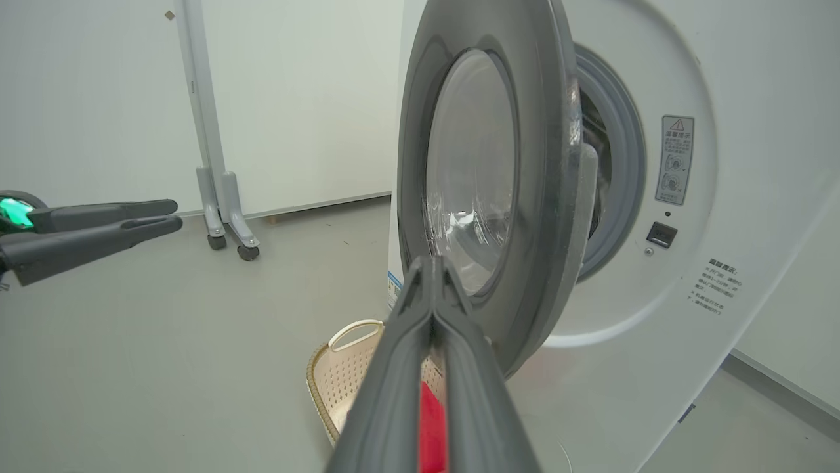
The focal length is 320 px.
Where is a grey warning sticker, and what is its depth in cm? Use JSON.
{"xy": [676, 160], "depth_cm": 24.3}
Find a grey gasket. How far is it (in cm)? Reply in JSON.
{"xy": [621, 164], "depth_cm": 27.9}
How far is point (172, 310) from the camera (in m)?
0.756
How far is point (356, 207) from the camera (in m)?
1.464
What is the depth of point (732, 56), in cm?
19.9
